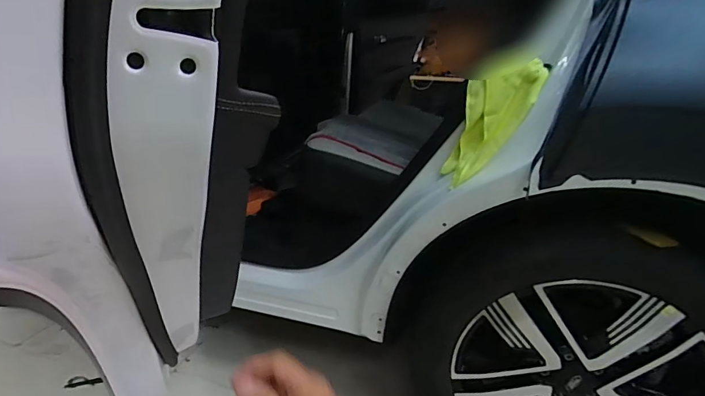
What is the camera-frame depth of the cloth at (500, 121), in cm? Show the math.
Opposite edges: (542, 60), (451, 187)
True span across the view ≈ 32.7 cm
Span in pixels = √((542 − 451)² + (187 − 60)²) = 156 px
Focal length ≈ 440 px
Depth = focal length × true span / span in pixels = 440 × 32.7 / 156 = 92.2 cm
